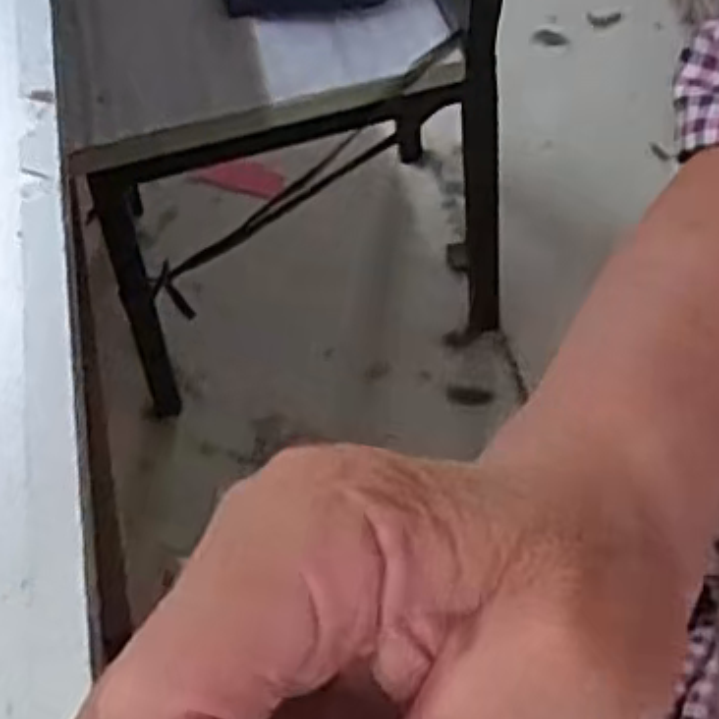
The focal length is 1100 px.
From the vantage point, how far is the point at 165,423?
1226mm

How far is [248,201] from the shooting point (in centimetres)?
138.2

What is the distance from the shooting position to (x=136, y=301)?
114.3 centimetres

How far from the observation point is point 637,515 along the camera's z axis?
21.2 cm

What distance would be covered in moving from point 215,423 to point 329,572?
3.324ft

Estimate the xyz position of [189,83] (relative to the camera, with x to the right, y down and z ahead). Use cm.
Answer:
(-16.9, -27.5, 107.6)

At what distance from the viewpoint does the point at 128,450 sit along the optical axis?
1.212 m

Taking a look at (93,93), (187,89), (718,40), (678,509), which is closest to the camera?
(678,509)

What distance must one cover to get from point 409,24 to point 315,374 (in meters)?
0.452

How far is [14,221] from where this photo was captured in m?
0.474

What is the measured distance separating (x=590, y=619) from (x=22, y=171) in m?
0.390

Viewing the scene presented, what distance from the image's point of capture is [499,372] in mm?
1246

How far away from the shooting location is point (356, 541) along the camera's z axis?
172 millimetres

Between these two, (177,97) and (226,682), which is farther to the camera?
(177,97)

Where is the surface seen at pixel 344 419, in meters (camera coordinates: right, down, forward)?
(-0.018, 0.069, 1.296)

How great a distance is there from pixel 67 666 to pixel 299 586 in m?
0.214

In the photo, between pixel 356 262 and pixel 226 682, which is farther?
pixel 356 262

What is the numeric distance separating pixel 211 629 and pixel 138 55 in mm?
997

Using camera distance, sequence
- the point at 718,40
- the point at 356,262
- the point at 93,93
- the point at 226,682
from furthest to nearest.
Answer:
the point at 356,262, the point at 93,93, the point at 718,40, the point at 226,682

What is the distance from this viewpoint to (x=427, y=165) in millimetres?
1459

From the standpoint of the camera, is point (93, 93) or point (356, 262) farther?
point (356, 262)

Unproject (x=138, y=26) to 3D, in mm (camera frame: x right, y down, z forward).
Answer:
(-221, -332, 1072)

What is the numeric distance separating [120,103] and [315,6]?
0.694ft
